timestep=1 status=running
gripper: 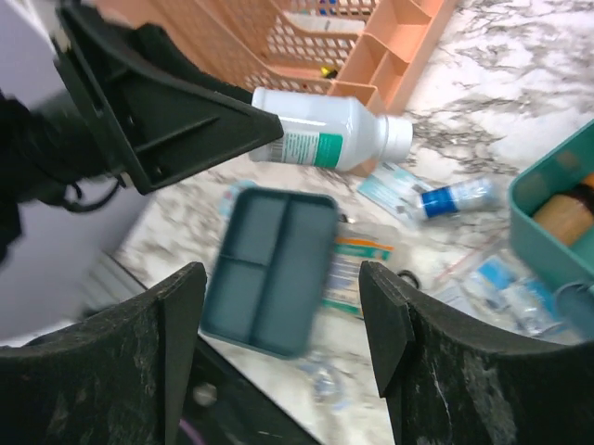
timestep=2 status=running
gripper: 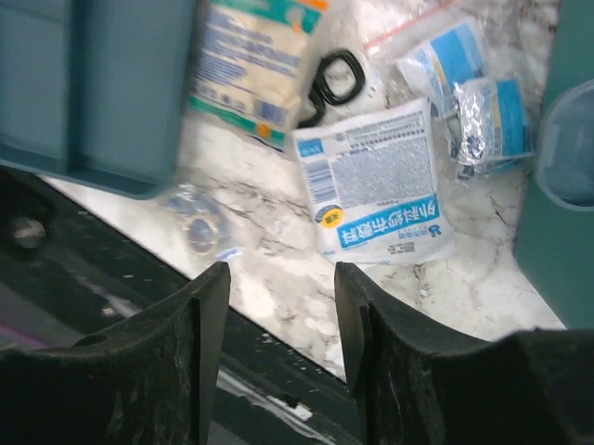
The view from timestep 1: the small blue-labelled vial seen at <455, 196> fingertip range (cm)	32.1
